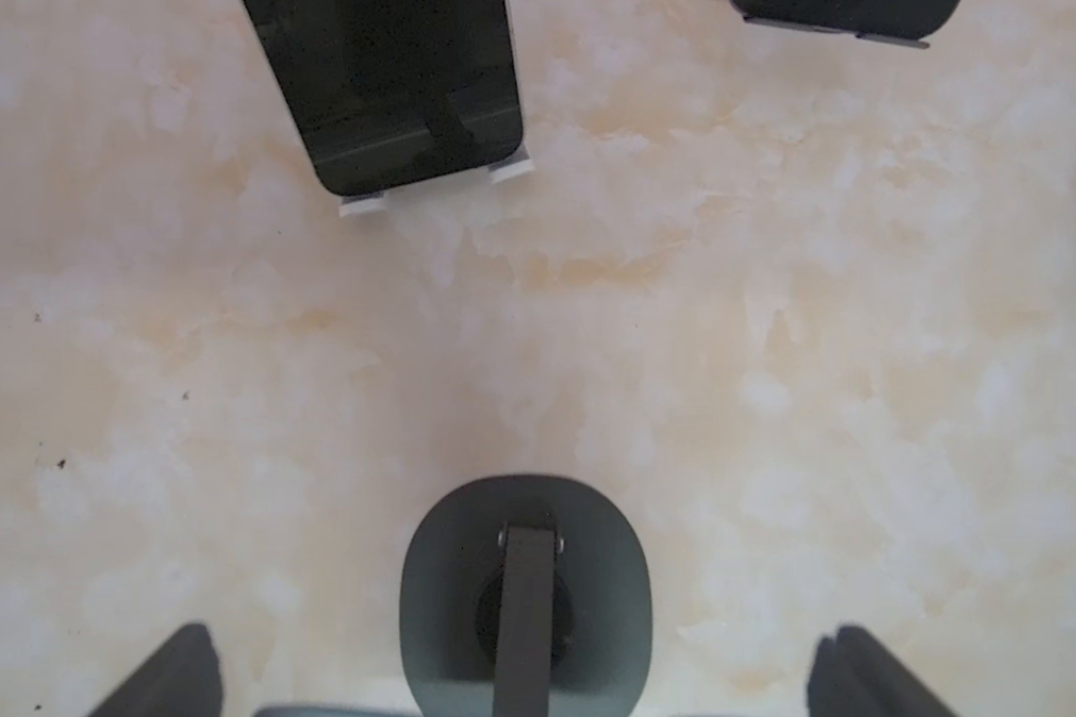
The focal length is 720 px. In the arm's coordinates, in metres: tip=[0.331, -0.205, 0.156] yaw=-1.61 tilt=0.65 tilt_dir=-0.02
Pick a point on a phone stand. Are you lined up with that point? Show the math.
Phone stand: pixel (526, 594)
Spot straight below the gripper: (507, 674)
Error right in the picture ≈ 0.005 m
Error up in the picture ≈ -0.020 m (measured in the arm's xy plane; from this camera angle, the point appears above the landing spot)
Picture right, in the arm's axes = (cos(yaw), sin(yaw)) = (cos(-1.61), sin(-1.61)) = (-0.039, -0.999)
Picture up, in the arm's axes = (-sin(yaw), cos(yaw)) = (0.999, -0.039)
Move = error right × picture right + error up × picture up = 0.005 × (-0.039, -0.999) + (-0.020) × (0.999, -0.039) = (-0.020, -0.004) m
Target = tip + move = (0.331, -0.205) + (-0.020, -0.004) = (0.311, -0.209) m
Length of the move = √((-0.020)² + (-0.004)²) = 0.02040 m
Lined up (within 0.02 m)? 0.02040 ≥ 0.02, so no
